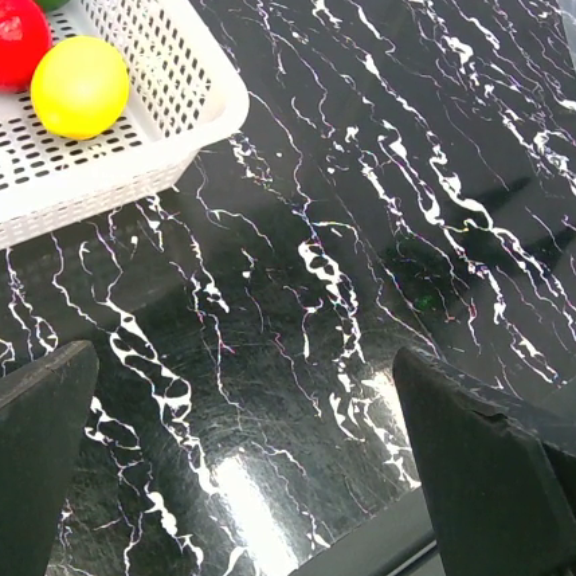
- Is a left pan the correct fix for the yellow fruit located at (81,82) being off-centre?
A: yes
B: no
- A: yes
- Is less or more of the yellow fruit located at (81,82) found on the photo's right half than on its left half?
A: more
B: less
- B: less
